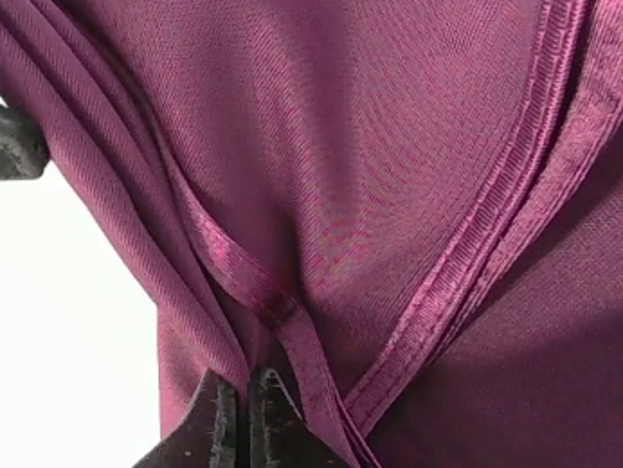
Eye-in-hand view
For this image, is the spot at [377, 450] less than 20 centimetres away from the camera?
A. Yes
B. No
A
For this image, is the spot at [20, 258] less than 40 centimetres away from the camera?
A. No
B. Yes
B
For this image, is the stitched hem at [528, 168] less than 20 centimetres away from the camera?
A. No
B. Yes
B
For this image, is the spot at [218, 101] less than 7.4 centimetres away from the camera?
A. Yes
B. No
B
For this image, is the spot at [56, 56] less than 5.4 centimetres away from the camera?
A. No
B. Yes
A
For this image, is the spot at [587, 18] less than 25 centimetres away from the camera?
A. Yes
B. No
A
